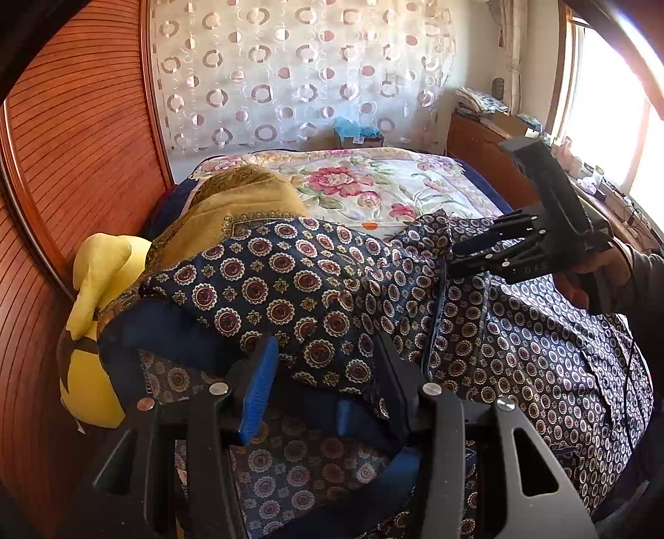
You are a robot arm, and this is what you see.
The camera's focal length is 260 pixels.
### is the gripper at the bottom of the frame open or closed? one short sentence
The gripper is open.

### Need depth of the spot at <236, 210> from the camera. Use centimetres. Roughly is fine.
19cm

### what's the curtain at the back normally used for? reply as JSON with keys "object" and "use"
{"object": "curtain", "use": "covering a window for privacy and to block light"}

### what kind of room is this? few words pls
a bedroom

